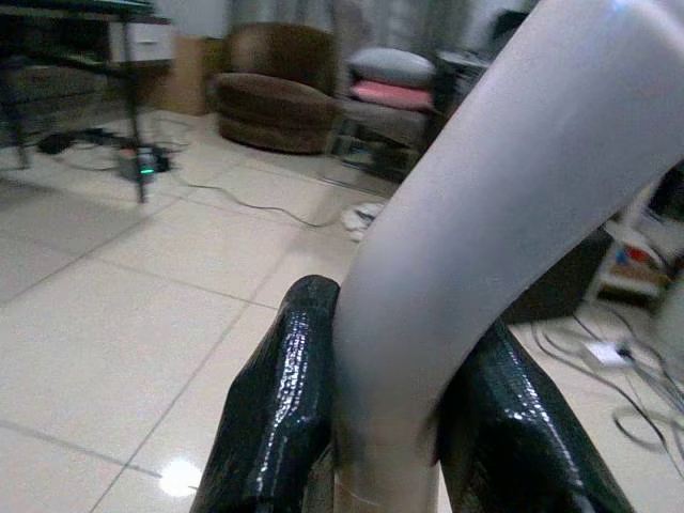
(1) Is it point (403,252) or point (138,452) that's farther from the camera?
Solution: Point (138,452)
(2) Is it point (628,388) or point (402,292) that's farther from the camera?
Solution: Point (628,388)
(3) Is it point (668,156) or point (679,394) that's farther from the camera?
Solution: Point (679,394)
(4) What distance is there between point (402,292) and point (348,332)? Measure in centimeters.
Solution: About 1.2 cm
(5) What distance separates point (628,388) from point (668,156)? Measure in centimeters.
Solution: About 128.4 cm
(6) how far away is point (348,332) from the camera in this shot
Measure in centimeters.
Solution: About 6.8 cm
